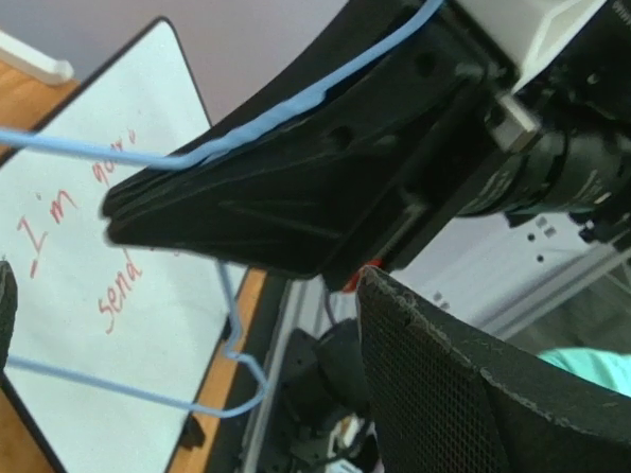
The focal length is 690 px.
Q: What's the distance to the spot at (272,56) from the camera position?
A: 0.842 m
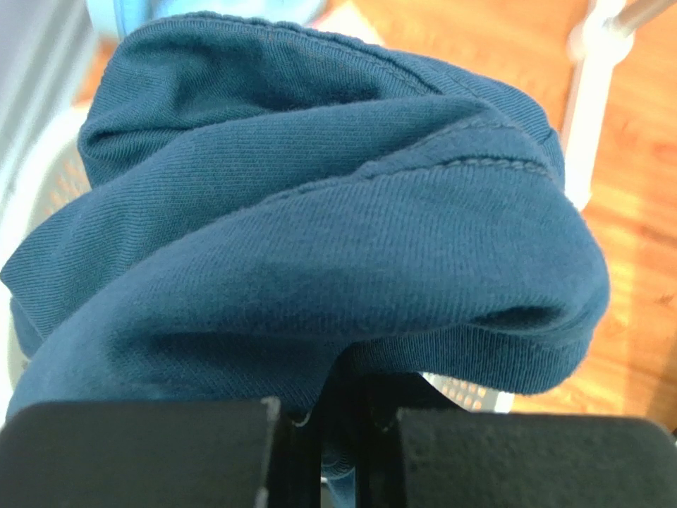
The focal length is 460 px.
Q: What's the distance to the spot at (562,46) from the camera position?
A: 0.479 m
